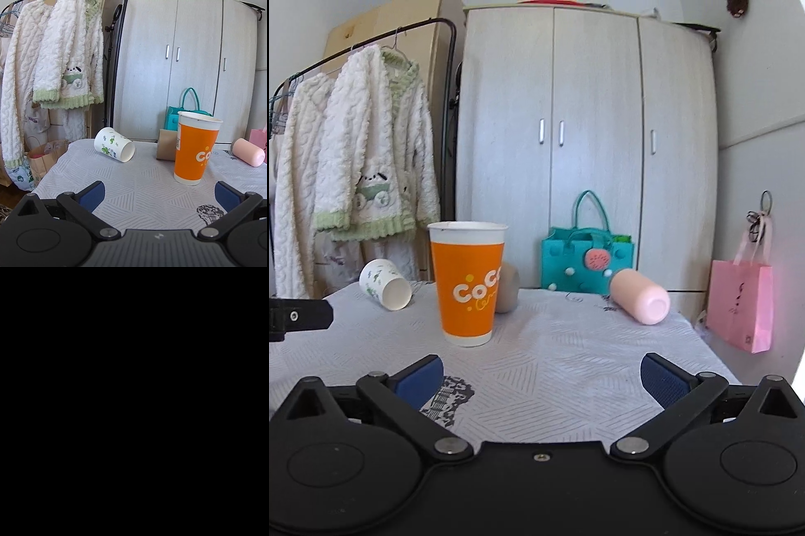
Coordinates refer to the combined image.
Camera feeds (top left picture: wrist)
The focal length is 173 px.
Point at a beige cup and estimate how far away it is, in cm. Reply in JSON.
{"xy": [165, 146], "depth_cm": 41.0}
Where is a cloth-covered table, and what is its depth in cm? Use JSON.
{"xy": [133, 184], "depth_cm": 31.9}
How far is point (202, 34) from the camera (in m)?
1.005
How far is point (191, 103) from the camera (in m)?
1.145
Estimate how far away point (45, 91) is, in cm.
55.2
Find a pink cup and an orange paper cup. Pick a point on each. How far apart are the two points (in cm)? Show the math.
Pink cup: pixel (248, 152), depth: about 46.9 cm
Orange paper cup: pixel (193, 150), depth: about 31.3 cm
Gap across the image: about 21.0 cm
Depth gap = 46.9 - 31.3 = 15.6 cm
Distance = sqrt(gap across the image^2 + depth gap^2) = sqrt(21.0^2 + 15.6^2) = 26.2 cm
